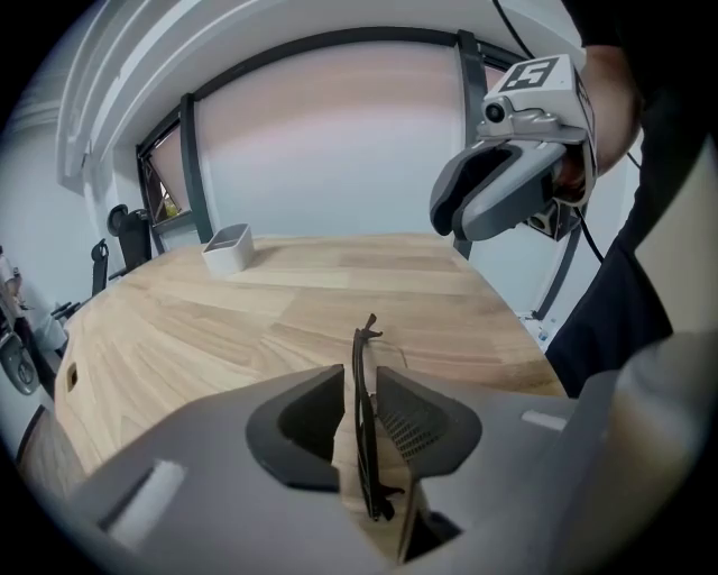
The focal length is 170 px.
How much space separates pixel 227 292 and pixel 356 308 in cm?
24.0

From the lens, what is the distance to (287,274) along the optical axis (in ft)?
1.030

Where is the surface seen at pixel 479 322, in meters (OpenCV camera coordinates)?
(0.154, 0.048, 0.183)

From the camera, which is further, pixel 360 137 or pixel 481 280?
pixel 360 137

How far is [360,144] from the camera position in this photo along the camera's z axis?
701 millimetres

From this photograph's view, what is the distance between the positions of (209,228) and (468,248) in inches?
68.59

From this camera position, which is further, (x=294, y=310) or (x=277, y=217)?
(x=277, y=217)

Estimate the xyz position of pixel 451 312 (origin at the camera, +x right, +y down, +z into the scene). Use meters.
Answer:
(0.124, 0.037, 0.203)

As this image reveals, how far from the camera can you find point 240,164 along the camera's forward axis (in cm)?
80.0

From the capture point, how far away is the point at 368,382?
0.138 meters

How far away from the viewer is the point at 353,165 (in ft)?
2.501

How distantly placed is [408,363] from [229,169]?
4.550ft

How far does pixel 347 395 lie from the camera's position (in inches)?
5.02

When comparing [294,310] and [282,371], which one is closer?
[282,371]

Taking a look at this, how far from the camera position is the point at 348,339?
0.576ft

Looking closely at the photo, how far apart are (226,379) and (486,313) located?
315 mm

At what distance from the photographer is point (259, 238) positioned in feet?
1.962

